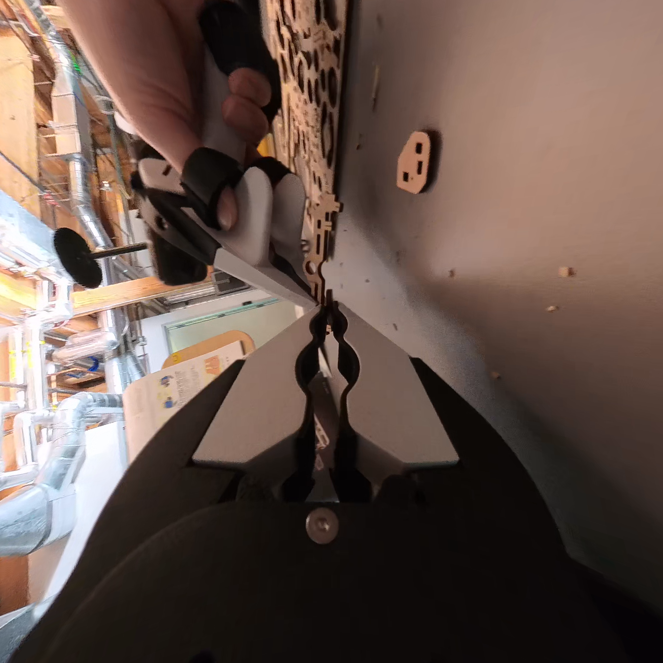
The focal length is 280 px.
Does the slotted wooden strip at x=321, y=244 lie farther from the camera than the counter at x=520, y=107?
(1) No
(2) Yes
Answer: (2) Yes
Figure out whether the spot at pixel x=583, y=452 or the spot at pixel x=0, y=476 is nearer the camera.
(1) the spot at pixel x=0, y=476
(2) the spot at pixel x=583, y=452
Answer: (2) the spot at pixel x=583, y=452
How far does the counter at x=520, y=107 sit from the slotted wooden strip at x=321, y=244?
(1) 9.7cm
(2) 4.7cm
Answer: (1) 9.7cm
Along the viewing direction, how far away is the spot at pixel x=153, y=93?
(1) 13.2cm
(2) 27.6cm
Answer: (1) 13.2cm
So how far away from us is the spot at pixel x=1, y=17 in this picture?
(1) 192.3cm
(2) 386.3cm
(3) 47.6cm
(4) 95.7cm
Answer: (2) 386.3cm
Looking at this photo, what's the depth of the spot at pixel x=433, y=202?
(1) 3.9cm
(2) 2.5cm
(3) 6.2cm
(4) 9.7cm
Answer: (4) 9.7cm
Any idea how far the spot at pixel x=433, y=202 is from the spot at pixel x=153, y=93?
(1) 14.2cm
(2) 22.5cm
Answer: (1) 14.2cm
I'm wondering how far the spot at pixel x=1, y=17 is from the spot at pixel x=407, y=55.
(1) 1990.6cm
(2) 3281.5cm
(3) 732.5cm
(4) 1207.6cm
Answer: (3) 732.5cm
